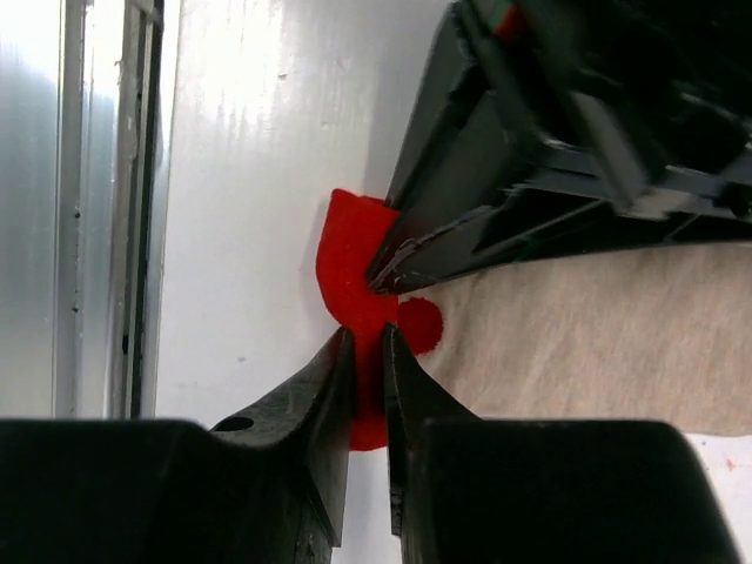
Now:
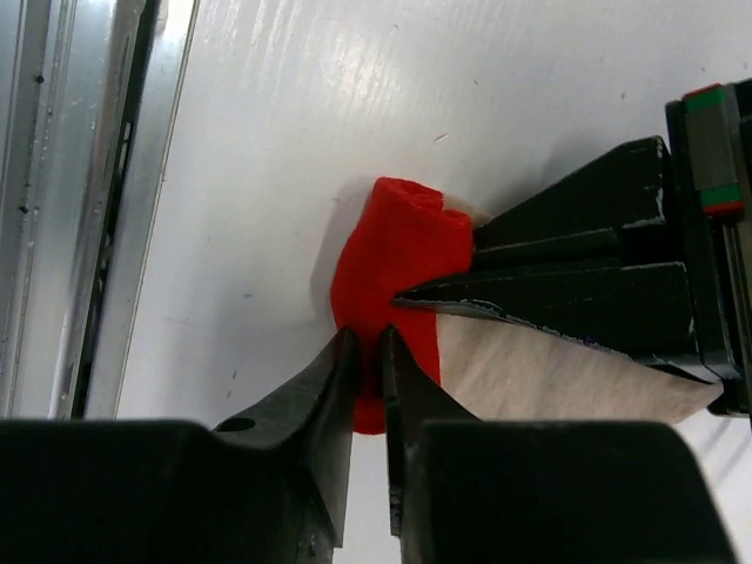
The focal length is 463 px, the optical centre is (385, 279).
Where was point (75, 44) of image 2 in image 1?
[92, 188]
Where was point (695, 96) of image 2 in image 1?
moved
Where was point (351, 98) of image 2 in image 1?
[297, 185]
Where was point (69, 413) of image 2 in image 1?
hidden
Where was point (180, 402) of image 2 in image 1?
hidden
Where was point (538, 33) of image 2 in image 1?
hidden
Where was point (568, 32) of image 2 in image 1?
hidden
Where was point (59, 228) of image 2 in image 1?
[94, 319]
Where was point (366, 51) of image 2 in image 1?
[302, 146]
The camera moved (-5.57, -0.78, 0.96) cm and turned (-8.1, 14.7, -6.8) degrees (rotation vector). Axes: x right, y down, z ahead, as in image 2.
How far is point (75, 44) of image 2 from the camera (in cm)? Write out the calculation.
In image 1: (92, 188)
Lens distortion: small
With the camera's turn undone = (92, 188) rotated by (8.1, -14.7, 6.8) degrees = (-112, 32)
Disparity in x = -112 - 75 = -187 px
Pixels from centre = -112 - 385 = -497 px
Depth = (focal length * move right - pixels from centre * move ahead) / disparity = (463 * (-5.57) - (-497) * 0.96) / (-187) = (-2578.91 - (-477.12)) / (-187) = -2101.79 / (-187) = 11.2 cm
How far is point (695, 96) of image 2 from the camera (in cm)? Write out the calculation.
In image 1: it moved, so can't triangulate
Depth ~ 10.2 cm
